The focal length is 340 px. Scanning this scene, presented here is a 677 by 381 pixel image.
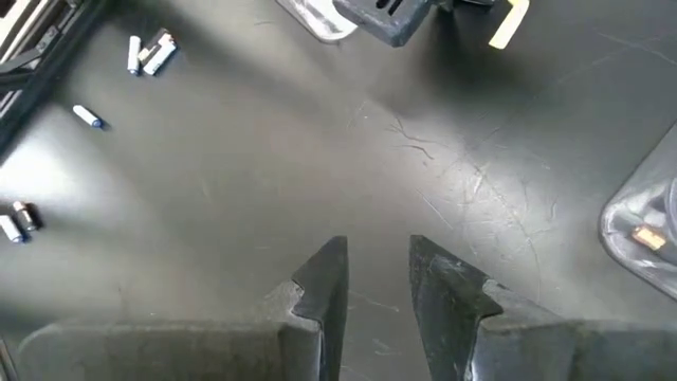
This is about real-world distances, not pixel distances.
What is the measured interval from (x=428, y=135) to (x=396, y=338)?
153 millimetres

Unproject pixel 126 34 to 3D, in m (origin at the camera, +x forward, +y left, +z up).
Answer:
(0.411, 0.260, 0.191)

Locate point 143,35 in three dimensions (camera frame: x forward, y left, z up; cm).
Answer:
(40.0, 23.3, 18.4)

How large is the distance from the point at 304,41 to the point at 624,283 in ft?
1.02

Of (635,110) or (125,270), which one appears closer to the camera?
(635,110)

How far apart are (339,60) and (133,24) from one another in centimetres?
28.2

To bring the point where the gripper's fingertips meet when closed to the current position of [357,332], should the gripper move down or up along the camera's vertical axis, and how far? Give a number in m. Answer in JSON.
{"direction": "down", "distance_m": 0.087}

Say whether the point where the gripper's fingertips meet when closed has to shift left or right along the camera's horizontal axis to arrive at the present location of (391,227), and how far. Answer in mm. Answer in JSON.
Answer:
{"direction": "right", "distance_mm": 28}

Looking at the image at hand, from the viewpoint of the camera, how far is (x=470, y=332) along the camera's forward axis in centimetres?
6.2

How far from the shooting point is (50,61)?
431 millimetres

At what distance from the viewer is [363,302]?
26.0cm

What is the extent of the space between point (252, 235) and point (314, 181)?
0.07 metres

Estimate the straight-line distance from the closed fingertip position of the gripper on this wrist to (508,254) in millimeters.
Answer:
164

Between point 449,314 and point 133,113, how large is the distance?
0.42 m

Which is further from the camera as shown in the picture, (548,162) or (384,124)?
(384,124)

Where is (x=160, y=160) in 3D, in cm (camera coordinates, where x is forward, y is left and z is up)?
(35.5, 18.8, 3.3)

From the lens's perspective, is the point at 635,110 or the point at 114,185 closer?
the point at 635,110

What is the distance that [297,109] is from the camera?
311 millimetres

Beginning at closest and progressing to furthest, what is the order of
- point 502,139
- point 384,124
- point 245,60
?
point 502,139, point 384,124, point 245,60

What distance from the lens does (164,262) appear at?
1.079 ft

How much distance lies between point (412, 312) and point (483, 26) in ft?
0.74

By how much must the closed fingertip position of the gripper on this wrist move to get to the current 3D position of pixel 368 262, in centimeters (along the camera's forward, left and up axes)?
(15.5, -1.0, -3.6)

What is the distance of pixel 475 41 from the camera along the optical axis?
268 mm

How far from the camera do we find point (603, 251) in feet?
0.71

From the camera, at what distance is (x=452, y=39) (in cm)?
27.4

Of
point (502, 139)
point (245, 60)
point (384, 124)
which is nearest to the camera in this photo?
point (502, 139)

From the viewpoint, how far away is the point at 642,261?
0.685 feet
